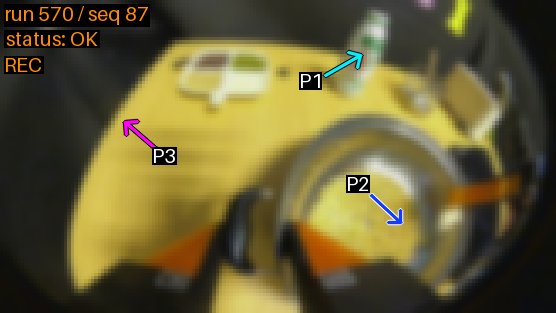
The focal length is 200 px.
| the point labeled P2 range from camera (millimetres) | 226 |
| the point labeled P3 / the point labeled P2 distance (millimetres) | 463 |
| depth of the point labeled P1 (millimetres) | 267 |
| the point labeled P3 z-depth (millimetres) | 240 |
